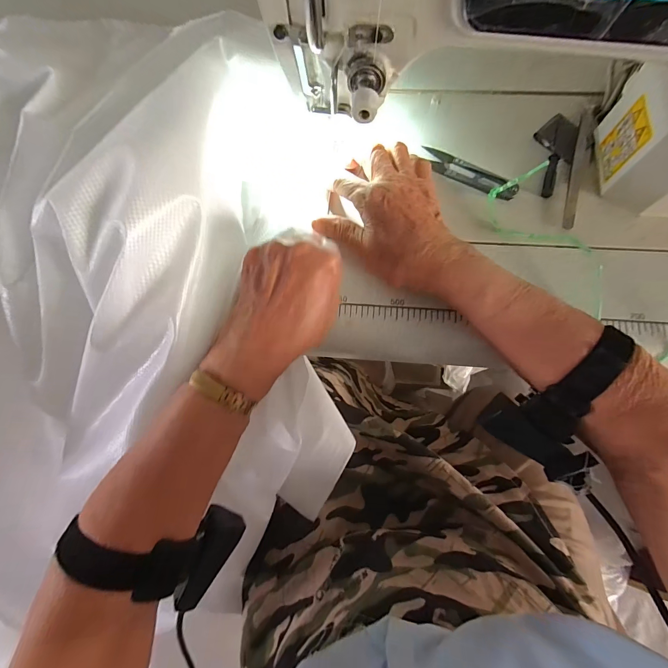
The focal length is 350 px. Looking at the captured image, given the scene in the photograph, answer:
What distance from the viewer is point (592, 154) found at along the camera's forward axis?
33.3cm

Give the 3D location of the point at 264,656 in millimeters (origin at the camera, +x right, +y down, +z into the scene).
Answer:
(-74, 342, 368)

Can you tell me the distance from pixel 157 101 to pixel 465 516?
48.6 centimetres

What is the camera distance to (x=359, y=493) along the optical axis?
1.425ft

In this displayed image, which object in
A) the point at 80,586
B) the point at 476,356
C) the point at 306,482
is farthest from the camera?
the point at 306,482

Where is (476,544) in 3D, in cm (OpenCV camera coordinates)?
(15.1, 22.3, 36.8)

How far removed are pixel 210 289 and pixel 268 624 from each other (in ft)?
1.201

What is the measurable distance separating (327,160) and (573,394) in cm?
28.9

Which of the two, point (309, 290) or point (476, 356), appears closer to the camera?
point (309, 290)

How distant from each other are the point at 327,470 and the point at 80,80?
19.17 inches

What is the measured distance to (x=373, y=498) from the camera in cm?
43.4

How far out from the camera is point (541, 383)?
25.6cm

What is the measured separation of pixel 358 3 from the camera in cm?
18.7

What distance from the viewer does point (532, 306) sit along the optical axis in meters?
0.252

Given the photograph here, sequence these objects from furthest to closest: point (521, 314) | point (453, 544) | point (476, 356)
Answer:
point (453, 544) → point (476, 356) → point (521, 314)

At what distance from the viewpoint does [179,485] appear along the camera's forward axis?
218 mm

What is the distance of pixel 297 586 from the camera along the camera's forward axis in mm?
374

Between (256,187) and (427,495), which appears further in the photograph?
(427,495)

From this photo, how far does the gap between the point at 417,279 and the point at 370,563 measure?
28.4cm

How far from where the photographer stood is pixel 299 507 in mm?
411

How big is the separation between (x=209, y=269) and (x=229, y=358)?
0.074 metres

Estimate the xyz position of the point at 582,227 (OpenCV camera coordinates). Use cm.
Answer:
(22.3, -9.6, 31.1)
